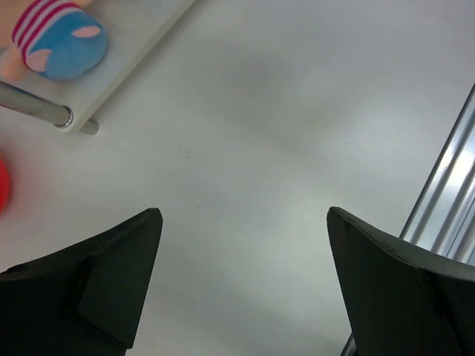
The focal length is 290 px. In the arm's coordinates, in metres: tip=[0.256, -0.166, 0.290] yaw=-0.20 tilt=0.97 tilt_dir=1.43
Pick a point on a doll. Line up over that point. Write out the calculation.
Doll: pixel (56, 41)
Spot straight below the gripper: (263, 210)
Gap right in the picture: about -0.217 m
Gap up in the picture: about 0.185 m
Picture right, in the arm's axes = (cos(yaw), sin(yaw)) = (cos(-0.20), sin(-0.20)) = (0.980, -0.199)
Picture up, in the arm's axes = (-sin(yaw), cos(yaw)) = (0.199, 0.980)
Move = gap right * picture right + gap up * picture up = -0.217 * (0.980, -0.199) + 0.185 * (0.199, 0.980) = (-0.176, 0.224) m
New position = tip + move = (0.256, -0.166) + (-0.176, 0.224) = (0.080, 0.058) m
Distance to move = sqrt((-0.176)^2 + 0.224^2) = 0.285 m
Lined up before moving (within 0.02 m)? 0.285 >= 0.02, so no
